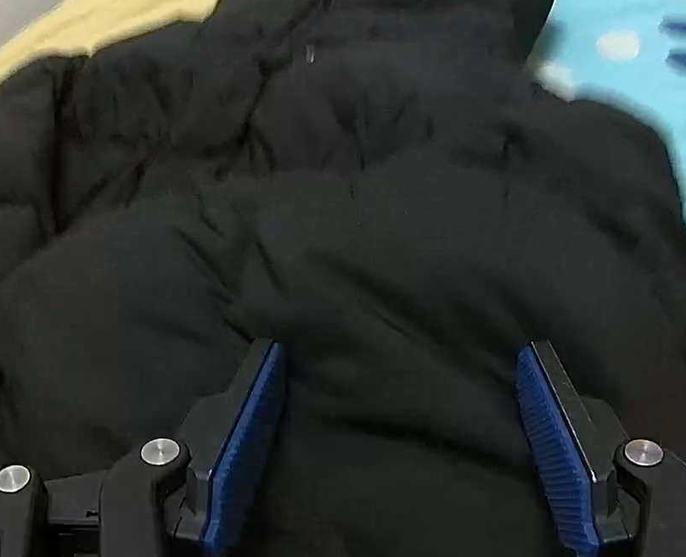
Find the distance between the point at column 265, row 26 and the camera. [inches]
That's 14.0 inches.
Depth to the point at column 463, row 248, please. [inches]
The camera is 5.1 inches from the point at column 463, row 248.
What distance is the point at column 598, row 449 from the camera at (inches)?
About 3.0 inches from the camera.
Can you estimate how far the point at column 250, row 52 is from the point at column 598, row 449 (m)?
About 0.338 metres.
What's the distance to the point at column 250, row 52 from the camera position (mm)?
The depth is 337 millimetres.
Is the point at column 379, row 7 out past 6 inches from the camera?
yep
